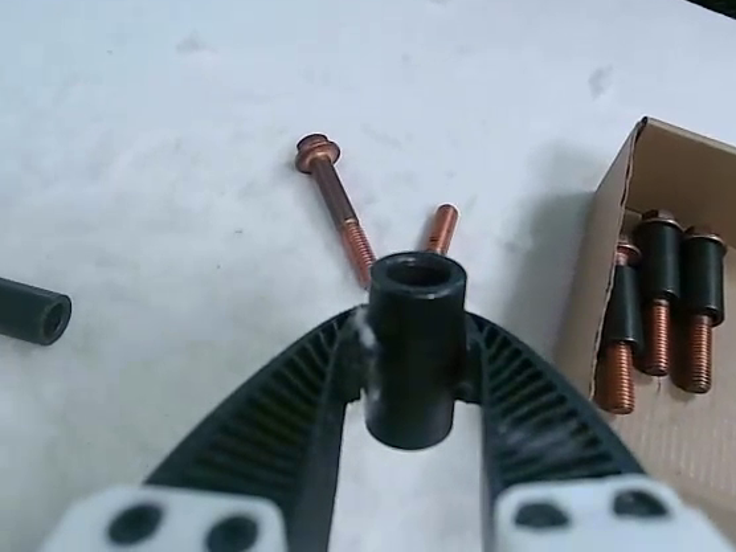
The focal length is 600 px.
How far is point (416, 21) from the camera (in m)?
0.342
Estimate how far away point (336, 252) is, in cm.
24.4
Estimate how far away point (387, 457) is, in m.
0.201
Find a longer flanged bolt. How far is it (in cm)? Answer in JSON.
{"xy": [657, 234], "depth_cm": 25.4}
